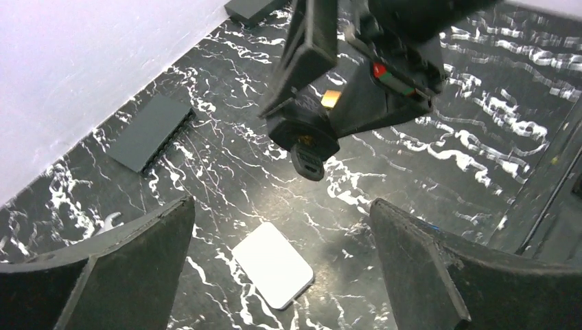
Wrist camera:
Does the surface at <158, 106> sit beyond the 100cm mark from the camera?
no
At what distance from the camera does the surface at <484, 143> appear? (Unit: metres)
It's about 0.450m away.
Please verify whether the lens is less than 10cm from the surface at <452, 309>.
yes
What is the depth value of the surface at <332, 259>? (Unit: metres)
That's 0.413m.
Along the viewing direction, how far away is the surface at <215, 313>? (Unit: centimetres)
40.8cm.
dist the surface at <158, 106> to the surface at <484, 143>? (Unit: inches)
~23.1in
